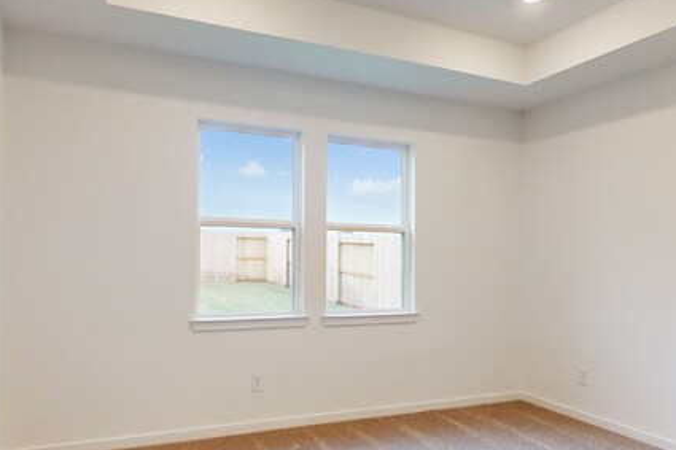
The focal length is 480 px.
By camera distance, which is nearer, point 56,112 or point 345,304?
point 56,112

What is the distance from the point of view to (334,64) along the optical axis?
339cm

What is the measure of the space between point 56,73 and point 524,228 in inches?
157

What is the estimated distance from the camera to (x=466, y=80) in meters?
3.75

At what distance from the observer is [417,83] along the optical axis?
3801mm

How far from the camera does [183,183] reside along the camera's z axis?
3.18 m

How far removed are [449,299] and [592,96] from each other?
6.47 ft

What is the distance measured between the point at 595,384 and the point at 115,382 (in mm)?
3535

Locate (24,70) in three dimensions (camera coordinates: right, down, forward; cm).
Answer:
(-191, -94, 274)

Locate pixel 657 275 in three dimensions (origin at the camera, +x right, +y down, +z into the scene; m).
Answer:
(2.18, 0.35, 3.56)

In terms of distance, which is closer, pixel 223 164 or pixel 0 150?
pixel 0 150

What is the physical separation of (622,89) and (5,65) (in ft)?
13.9

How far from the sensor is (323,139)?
3.70 metres

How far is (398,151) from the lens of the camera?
4.18 meters

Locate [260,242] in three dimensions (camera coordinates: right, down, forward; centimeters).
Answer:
(-60, 13, 357)

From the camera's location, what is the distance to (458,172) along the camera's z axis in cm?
431

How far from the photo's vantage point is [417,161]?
4115mm

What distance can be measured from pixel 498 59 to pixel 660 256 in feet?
5.89

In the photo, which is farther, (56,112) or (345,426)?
(345,426)

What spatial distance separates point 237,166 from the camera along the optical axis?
3.51 m

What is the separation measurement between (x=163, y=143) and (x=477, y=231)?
2780 mm
